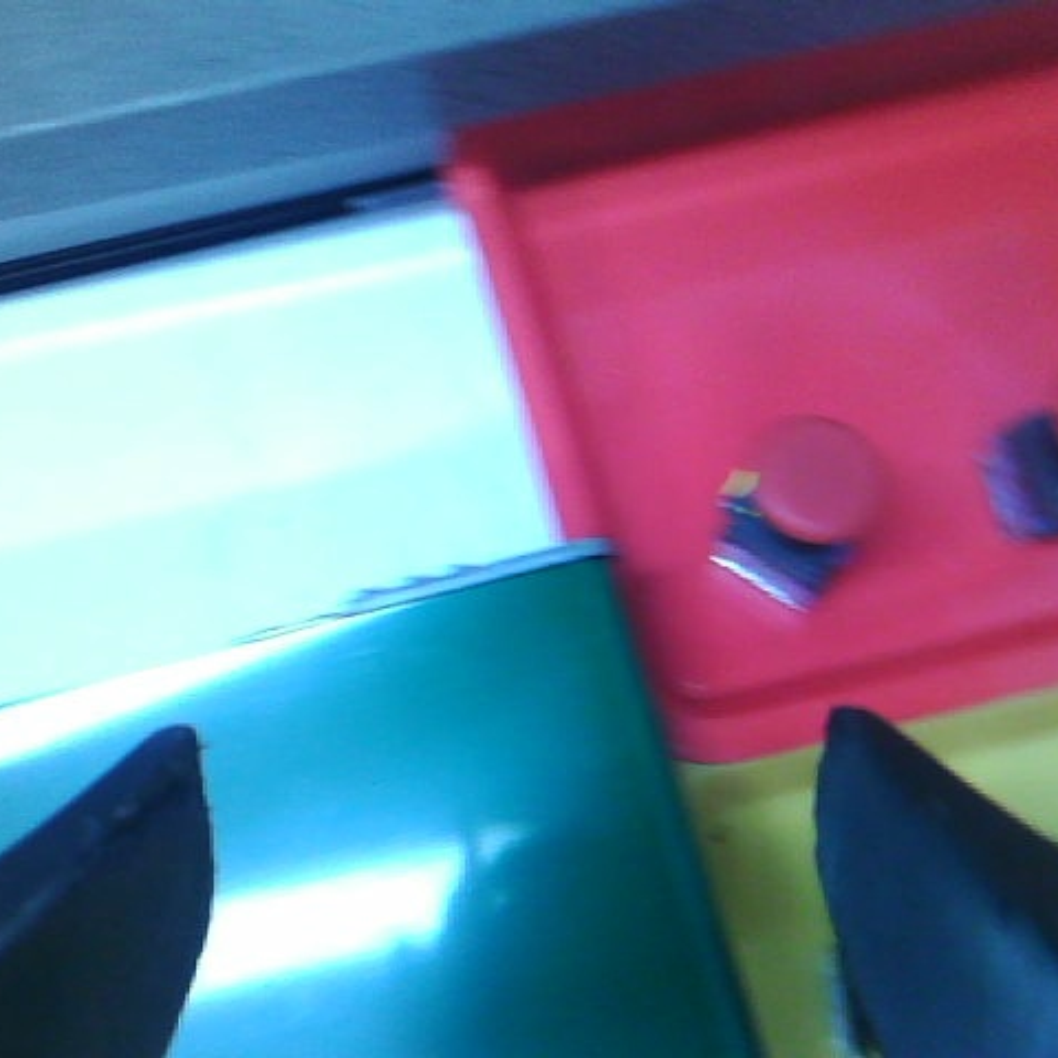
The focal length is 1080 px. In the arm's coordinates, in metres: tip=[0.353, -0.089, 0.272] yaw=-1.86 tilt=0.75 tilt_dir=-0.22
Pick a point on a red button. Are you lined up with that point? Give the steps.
Red button: pixel (818, 472)
Spot straight below the gripper: (579, 891)
Gap right in the picture ~ 0.073 m
Gap up in the picture ~ 0.109 m
Picture right, in the arm's axes = (cos(yaw), sin(yaw)) = (cos(-1.86), sin(-1.86)) = (-0.285, -0.958)
Picture up, in the arm's axes = (-sin(yaw), cos(yaw)) = (0.958, -0.285)
Move = gap right * picture right + gap up * picture up = 0.073 * (-0.285, -0.958) + 0.109 * (0.958, -0.285) = (0.084, -0.101) m
Goal = tip + move = (0.353, -0.089) + (0.084, -0.101) = (0.437, -0.190) m
Distance to move = sqrt(0.084**2 + (-0.101)**2) = 0.131 m
Lined up (within 0.02 m)? 0.131 >= 0.02, so no
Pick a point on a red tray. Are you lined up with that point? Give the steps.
Red tray: pixel (893, 265)
Spot straight below the gripper: (579, 891)
Gap right in the picture ~ 0.127 m
Gap up in the picture ~ 0.225 m
Picture right, in the arm's axes = (cos(yaw), sin(yaw)) = (cos(-1.86), sin(-1.86)) = (-0.285, -0.958)
Picture up, in the arm's axes = (-sin(yaw), cos(yaw)) = (0.958, -0.285)
Move = gap right * picture right + gap up * picture up = 0.127 * (-0.285, -0.958) + 0.225 * (0.958, -0.285) = (0.179, -0.186) m
Goal = tip + move = (0.353, -0.089) + (0.179, -0.186) = (0.532, -0.275) m
Distance to move = sqrt(0.179**2 + (-0.186)**2) = 0.258 m
Lined up (within 0.02 m)? 0.258 >= 0.02, so no
